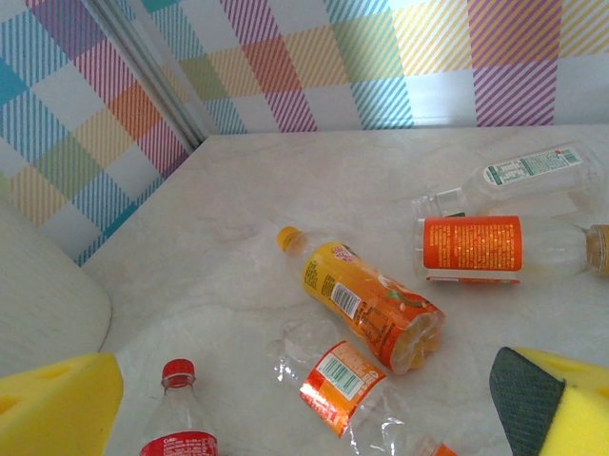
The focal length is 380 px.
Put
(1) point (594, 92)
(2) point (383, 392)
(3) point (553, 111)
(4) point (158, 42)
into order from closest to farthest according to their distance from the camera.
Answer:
(2) point (383, 392)
(1) point (594, 92)
(3) point (553, 111)
(4) point (158, 42)

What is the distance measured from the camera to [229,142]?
2.495 ft

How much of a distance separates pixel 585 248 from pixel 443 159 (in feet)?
0.727

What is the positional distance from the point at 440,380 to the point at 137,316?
0.382 m

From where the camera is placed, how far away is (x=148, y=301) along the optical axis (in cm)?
50.8

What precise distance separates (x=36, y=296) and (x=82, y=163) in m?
0.361

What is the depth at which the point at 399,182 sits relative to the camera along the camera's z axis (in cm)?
47.9

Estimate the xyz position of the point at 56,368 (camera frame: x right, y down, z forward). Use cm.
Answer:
(-5.4, 3.1, 8.2)

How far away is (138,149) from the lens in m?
0.774

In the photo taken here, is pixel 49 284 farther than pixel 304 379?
Yes

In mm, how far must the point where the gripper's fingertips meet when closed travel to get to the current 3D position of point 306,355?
200

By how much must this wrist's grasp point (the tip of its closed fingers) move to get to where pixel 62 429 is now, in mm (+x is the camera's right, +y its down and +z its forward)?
(-48, 4, -20)

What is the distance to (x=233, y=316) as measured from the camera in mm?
430

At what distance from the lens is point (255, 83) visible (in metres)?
0.654

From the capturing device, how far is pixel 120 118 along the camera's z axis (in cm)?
73.6

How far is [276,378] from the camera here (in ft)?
1.167

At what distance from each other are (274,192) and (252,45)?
0.796ft

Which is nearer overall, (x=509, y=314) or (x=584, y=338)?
(x=584, y=338)

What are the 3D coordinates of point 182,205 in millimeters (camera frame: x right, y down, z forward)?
(-207, -42, 656)

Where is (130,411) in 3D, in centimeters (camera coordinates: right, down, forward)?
(-17.9, 19.4, 39.2)

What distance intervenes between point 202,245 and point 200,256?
0.075 feet

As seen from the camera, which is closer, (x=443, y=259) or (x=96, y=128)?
(x=443, y=259)

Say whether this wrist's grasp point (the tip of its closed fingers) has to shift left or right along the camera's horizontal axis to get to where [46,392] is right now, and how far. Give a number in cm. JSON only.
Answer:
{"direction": "left", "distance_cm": 4.9}

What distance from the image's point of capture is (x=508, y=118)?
0.477 m

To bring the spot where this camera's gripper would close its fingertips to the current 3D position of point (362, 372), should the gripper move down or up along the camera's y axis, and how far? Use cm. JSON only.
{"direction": "down", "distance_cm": 6.7}

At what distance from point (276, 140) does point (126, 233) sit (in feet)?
1.046

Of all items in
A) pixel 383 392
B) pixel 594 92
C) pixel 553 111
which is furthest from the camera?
pixel 553 111
